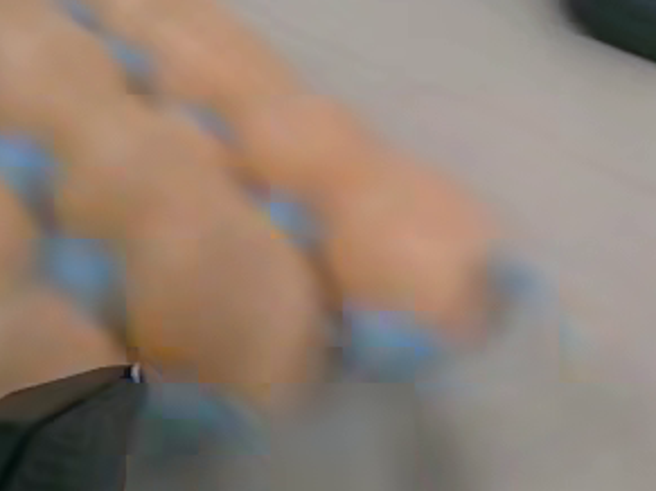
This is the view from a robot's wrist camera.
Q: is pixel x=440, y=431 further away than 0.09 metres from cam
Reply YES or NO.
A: YES
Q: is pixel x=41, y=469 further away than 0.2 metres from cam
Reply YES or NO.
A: NO
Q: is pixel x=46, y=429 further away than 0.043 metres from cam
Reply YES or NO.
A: YES
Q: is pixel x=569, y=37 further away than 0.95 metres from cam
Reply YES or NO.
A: NO
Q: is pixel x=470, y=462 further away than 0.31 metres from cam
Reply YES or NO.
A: NO
